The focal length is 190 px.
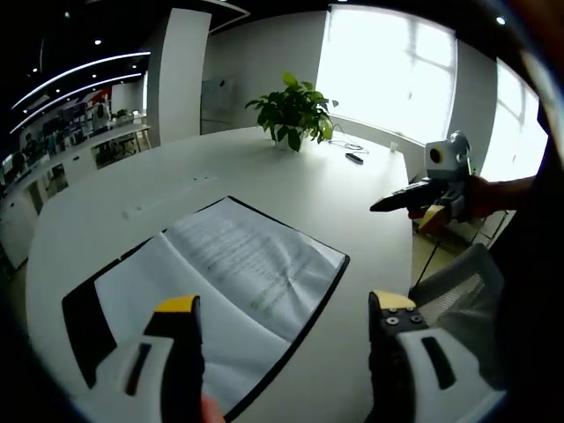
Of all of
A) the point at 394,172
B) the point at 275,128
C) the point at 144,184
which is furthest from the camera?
the point at 394,172

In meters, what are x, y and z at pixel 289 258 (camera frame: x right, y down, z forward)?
(0.008, 0.077, 0.297)

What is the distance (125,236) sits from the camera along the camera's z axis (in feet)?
0.926

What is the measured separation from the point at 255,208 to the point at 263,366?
32.8 cm

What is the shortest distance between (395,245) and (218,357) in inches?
15.79

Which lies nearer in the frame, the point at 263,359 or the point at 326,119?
the point at 263,359

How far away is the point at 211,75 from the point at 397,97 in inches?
122.72

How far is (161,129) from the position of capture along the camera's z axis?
2034 mm

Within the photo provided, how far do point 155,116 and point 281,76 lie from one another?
1.914 meters

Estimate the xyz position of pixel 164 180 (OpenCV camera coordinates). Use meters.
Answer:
(-0.381, -0.100, 0.496)

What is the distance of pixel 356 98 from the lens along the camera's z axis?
6.287ft

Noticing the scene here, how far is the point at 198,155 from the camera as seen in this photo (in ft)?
2.293

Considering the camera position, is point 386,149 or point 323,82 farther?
point 323,82

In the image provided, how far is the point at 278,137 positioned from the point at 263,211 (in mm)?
464

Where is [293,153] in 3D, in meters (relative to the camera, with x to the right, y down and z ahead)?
(0.038, -0.264, 0.821)

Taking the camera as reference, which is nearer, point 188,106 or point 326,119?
point 326,119

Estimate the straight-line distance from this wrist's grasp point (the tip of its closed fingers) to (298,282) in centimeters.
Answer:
15.1

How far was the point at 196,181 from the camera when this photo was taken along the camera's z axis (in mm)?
503

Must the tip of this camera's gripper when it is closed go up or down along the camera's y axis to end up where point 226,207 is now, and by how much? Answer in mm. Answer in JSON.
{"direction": "up", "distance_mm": 68}

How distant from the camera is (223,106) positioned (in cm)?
274.7

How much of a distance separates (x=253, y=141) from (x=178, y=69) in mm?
2213

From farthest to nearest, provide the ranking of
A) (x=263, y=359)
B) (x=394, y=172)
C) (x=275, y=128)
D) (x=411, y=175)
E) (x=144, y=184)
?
1. (x=411, y=175)
2. (x=394, y=172)
3. (x=275, y=128)
4. (x=144, y=184)
5. (x=263, y=359)

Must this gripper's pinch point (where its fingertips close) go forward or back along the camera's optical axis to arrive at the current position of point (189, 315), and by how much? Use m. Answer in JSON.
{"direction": "back", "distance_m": 0.041}

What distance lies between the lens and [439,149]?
197 mm

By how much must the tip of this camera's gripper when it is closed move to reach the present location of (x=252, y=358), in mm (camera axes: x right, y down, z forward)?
(-40, 109, 46)

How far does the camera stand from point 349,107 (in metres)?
2.023

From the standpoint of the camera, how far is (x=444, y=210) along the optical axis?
0.543 ft
